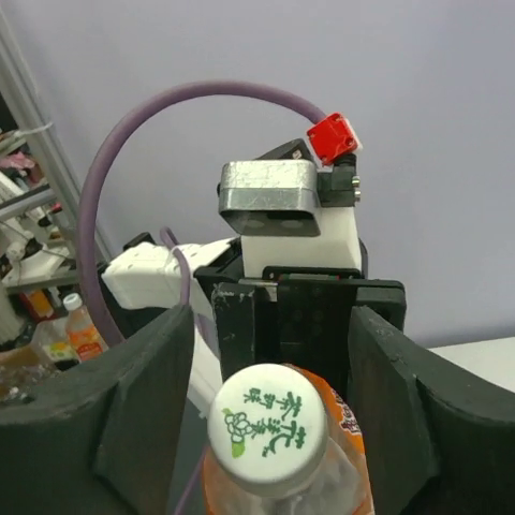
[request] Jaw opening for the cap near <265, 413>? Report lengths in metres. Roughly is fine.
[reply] 0.03 metres.
